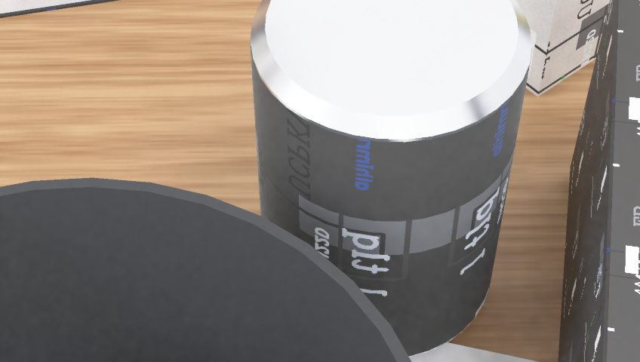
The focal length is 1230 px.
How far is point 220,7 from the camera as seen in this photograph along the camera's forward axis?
1.610 feet

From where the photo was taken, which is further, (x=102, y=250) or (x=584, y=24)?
(x=584, y=24)

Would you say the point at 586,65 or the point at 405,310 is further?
the point at 586,65

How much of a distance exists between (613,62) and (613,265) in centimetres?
7.0

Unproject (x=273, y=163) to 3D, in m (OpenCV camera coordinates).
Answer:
(-0.013, -0.005, 0.334)

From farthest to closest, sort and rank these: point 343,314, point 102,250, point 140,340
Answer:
point 140,340
point 102,250
point 343,314

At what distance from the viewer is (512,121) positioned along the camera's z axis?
0.322 m

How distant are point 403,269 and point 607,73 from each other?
81 mm

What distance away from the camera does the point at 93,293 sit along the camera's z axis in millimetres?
338

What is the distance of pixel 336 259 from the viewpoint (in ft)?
1.126

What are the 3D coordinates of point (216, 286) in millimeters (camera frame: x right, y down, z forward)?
(-27, 28, 326)

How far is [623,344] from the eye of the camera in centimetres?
28.1

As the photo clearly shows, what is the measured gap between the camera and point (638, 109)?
0.328 metres

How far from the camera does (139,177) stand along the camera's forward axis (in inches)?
17.08

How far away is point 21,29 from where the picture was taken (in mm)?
483

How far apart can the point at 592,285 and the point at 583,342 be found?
0.015 meters

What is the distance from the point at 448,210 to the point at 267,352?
0.063 meters

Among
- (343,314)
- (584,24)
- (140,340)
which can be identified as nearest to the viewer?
(343,314)

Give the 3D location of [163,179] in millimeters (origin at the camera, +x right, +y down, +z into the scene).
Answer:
(-55, 0, 433)

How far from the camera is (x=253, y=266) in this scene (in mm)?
311

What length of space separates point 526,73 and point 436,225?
0.047 metres

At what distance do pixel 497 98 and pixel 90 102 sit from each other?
199 mm
